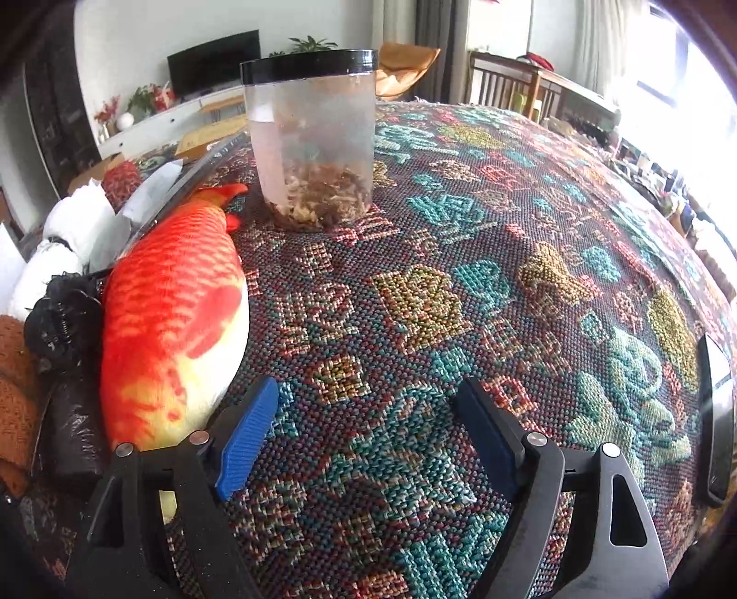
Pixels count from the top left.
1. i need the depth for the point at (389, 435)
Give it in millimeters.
Its depth is about 109 mm.
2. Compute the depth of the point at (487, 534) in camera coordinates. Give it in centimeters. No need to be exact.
The camera is 8 cm from the point at (487, 534).
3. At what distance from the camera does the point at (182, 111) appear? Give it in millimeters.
Roughly 1727 mm from the viewpoint.
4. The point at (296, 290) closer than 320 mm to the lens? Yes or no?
yes
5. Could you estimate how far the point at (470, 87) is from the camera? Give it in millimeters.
Its depth is about 1717 mm.
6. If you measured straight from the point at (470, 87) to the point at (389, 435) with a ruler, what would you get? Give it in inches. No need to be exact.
I'd say 102 in.
